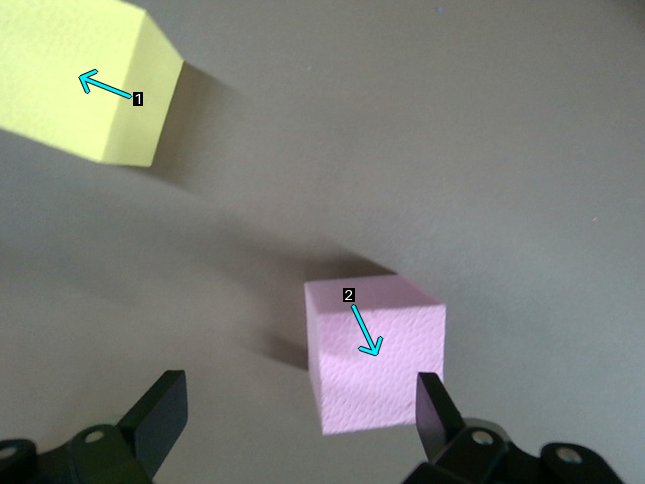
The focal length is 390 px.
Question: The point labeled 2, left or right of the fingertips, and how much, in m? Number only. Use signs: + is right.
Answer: 0.033

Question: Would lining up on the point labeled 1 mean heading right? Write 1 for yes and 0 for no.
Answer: 0

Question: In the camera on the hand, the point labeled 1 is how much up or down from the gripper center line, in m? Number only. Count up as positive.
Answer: 0.127

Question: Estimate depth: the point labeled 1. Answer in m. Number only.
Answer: 0.146

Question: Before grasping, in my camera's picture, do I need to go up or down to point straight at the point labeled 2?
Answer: up

